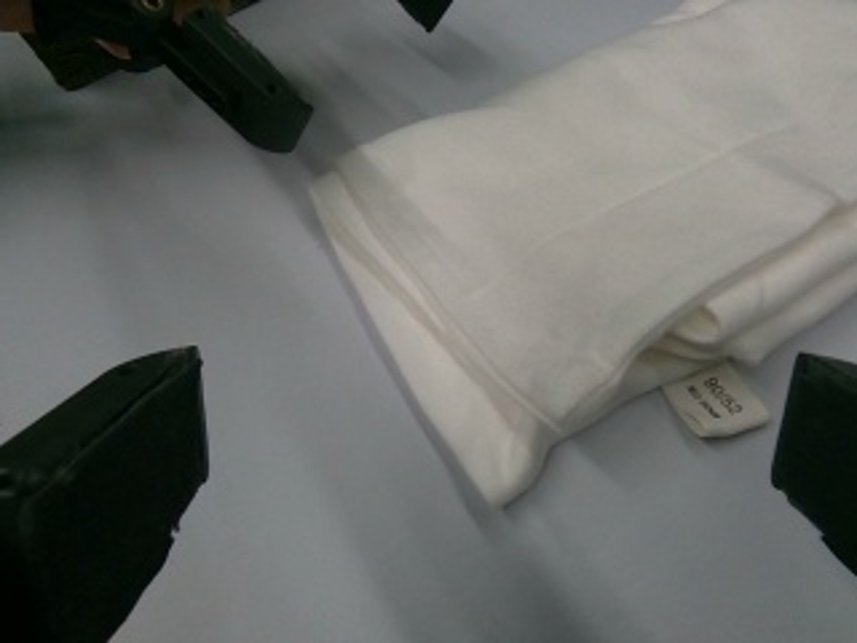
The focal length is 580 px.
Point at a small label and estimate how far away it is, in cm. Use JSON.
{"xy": [716, 400], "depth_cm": 16.3}
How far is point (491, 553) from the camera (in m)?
0.153
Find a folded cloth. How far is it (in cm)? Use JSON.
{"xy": [665, 212], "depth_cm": 17.2}
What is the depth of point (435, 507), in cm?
16.3
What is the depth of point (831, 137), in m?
0.178
